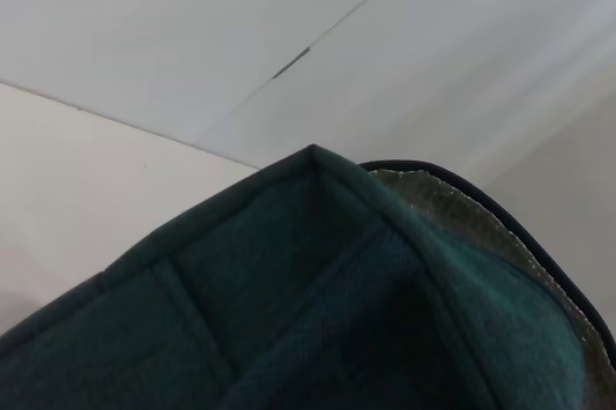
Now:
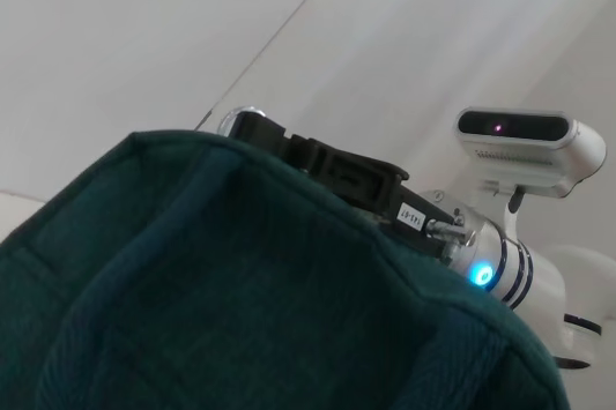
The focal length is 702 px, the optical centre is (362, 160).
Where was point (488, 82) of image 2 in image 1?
[605, 56]
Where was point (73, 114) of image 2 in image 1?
[158, 32]
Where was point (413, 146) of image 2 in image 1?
[508, 111]
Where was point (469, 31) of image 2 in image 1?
out of view
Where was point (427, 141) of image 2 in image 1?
[523, 108]
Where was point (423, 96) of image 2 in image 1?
[534, 62]
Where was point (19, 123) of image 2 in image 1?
[96, 32]
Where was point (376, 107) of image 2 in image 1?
[482, 67]
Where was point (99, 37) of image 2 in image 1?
out of view
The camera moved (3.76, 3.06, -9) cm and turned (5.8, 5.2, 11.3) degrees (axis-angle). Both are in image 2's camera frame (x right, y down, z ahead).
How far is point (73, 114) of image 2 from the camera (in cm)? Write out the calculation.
Same point in image 1: (158, 32)
Lens distortion: small
With the camera's turn undone = (158, 32) rotated by (-5.8, -5.2, -11.3) degrees = (75, 150)
Disparity in y = 150 - 114 = 36 px
Pixels from centre = 150 - 160 = -10 px
Depth = (focal length * move down - pixels from centre * move ahead) / disparity = (702 * 3.06 - (-10) * (-9)) / 36 = (2148.12 - 90) / 36 = 2058.12 / 36 = 57.2 cm
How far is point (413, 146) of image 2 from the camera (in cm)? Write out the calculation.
Same point in image 1: (508, 111)
Lens distortion: small
With the camera's turn undone = (508, 111) rotated by (-5.8, -5.2, -11.3) degrees = (437, 161)
Disparity in x = 437 - 413 = 24 px
Pixels from centre = 437 - 362 = 75 px
Depth = (focal length * move right - pixels from centre * move ahead) / disparity = (702 * 3.76 - 75 * (-9)) / 24 = (2639.52 - (-675)) / 24 = 3314.52 / 24 = 138.1 cm
